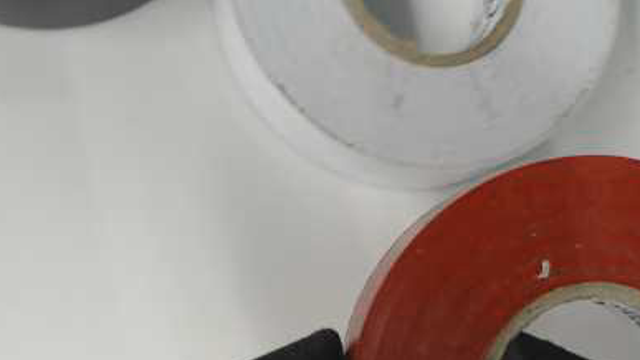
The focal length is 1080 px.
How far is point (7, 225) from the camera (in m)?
0.20
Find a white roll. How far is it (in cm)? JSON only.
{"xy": [396, 116], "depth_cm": 19.3}
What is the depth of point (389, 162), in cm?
19.3
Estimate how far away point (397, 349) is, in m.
0.14
